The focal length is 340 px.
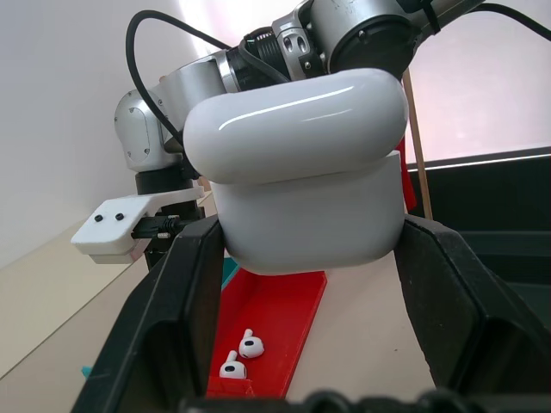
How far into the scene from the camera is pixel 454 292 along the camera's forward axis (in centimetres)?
6.4

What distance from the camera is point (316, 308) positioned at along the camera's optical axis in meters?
0.274

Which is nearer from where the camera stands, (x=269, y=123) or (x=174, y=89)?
(x=269, y=123)

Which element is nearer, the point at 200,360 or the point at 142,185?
the point at 200,360

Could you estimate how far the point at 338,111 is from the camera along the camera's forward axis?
2.82 inches

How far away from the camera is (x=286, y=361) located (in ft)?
0.760

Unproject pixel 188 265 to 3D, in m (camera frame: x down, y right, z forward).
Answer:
(0.012, -0.018, 0.069)

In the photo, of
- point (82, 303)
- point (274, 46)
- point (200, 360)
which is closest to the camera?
point (200, 360)

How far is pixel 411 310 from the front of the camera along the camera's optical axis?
0.279 feet

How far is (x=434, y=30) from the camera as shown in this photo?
233 mm

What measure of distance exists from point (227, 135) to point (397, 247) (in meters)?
0.055

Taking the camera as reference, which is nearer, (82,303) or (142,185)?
(142,185)

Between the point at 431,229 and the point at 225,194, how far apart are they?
5.0cm

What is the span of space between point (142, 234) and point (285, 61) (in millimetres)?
153

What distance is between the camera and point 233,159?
0.076m

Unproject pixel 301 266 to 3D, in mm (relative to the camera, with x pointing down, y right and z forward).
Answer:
(16, 7, 92)

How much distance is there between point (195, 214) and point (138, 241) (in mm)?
68

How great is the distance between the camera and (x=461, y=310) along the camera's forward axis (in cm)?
6.2

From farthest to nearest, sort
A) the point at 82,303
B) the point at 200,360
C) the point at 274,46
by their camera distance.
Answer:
the point at 82,303
the point at 274,46
the point at 200,360

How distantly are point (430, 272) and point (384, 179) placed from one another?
0.024 m

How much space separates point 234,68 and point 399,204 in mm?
194

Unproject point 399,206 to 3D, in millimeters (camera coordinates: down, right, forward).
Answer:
(-1, 32, 87)

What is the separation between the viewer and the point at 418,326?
8.1 centimetres
